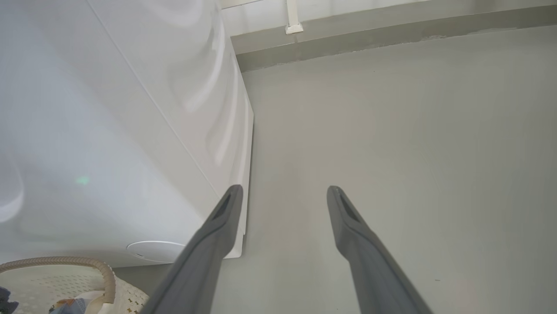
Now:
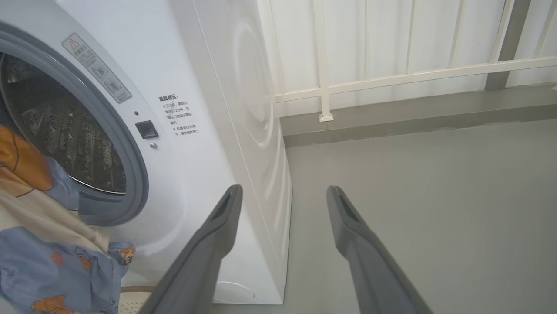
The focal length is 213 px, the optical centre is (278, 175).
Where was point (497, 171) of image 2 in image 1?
[493, 82]
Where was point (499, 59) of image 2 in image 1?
out of view
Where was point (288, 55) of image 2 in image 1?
out of view
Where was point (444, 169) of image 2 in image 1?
[433, 83]
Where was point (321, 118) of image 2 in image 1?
[288, 29]
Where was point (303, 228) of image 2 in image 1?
[267, 163]
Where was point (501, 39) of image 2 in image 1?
out of view
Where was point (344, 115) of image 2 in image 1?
[317, 25]
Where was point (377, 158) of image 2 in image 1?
[356, 75]
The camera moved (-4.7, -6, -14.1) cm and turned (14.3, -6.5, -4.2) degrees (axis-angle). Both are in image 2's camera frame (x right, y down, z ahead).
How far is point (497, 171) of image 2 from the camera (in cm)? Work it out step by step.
In image 1: (493, 82)
Lens distortion: too large to triangulate
Estimated depth ≈ 66.8 cm
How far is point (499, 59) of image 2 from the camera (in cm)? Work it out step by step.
In image 1: out of view, so can't triangulate
Estimated depth ≈ 90.3 cm
